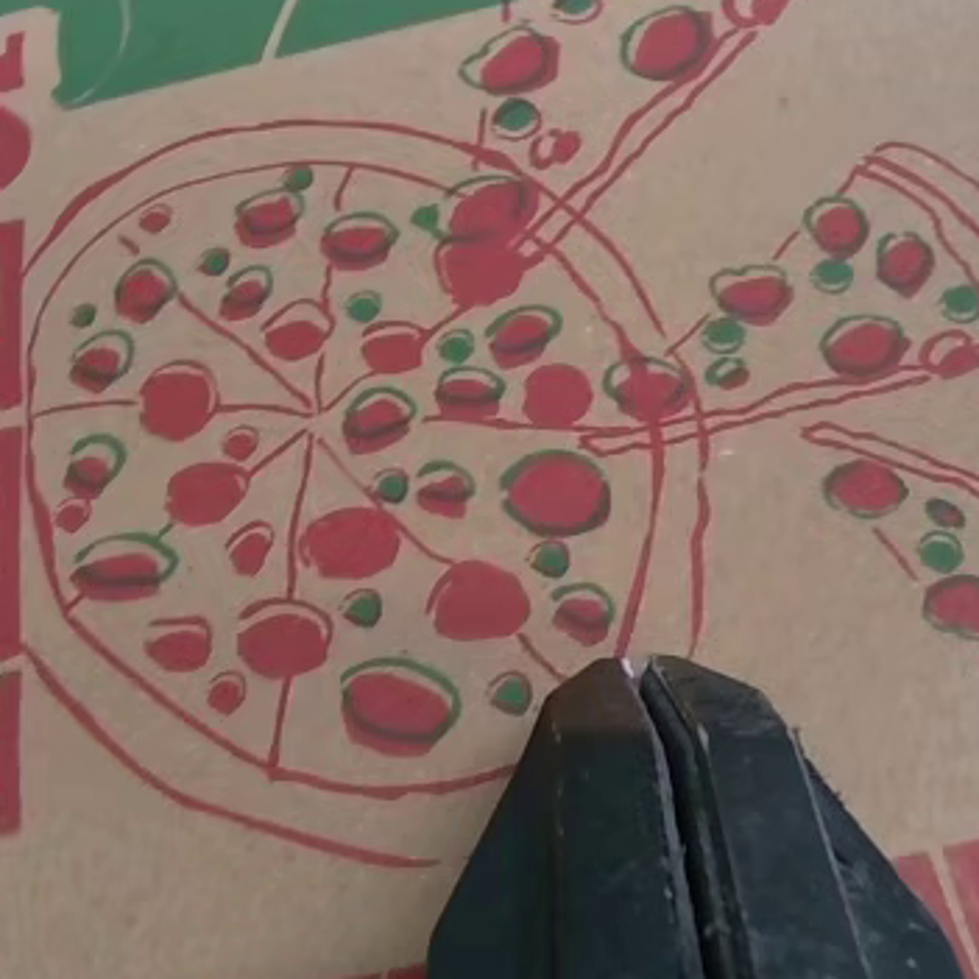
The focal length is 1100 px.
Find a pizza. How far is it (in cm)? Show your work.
Position in the image: (333, 534)
Edge pixels: (32, 460), (668, 460)
Size in pixels = 668 - 32 = 636 px
Real size ≈ 7.1 cm
Distance = focal length · real size / size in pixels = 1100 · 7.1 / 636 = 12.3 cm
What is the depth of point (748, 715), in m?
0.082
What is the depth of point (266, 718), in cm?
10.6
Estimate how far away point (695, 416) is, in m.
0.118
